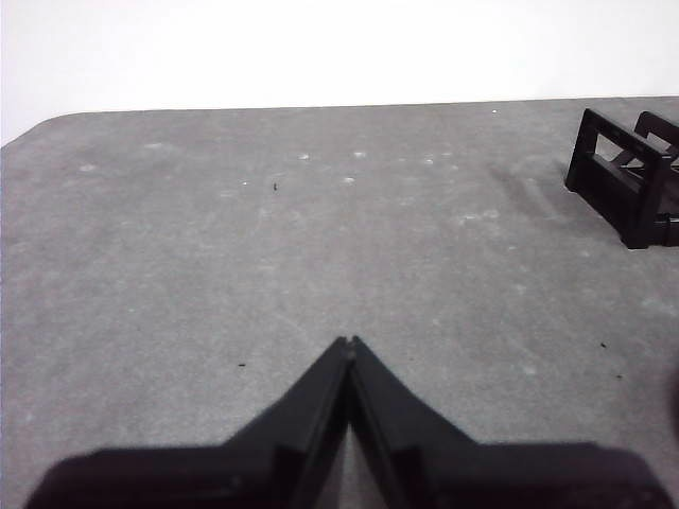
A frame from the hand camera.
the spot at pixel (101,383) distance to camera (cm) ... 27.7
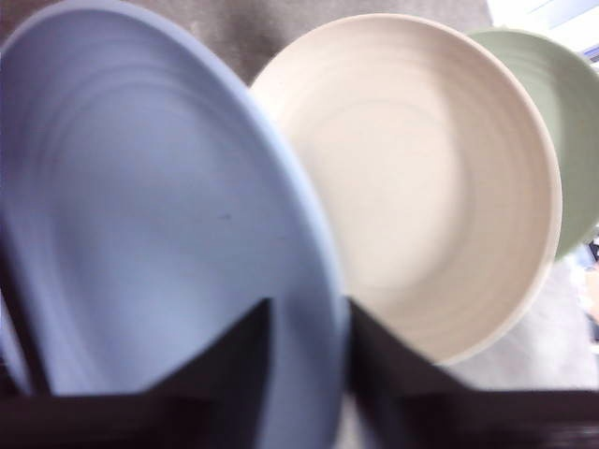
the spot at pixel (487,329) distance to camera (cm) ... 21.7
